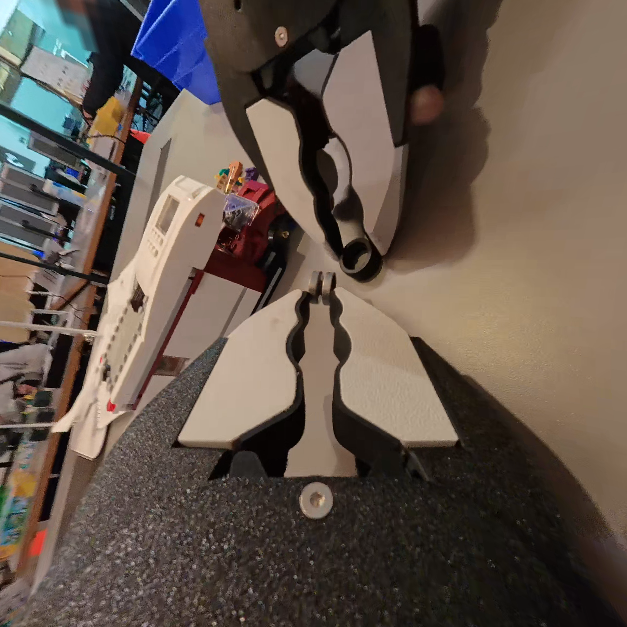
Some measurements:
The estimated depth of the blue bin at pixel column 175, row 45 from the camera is 31.4 cm.
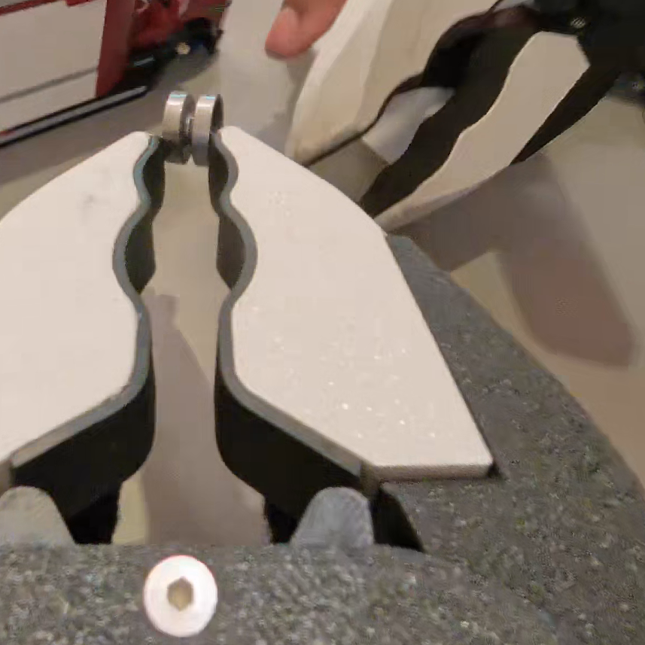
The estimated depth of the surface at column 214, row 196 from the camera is 11.4 cm.
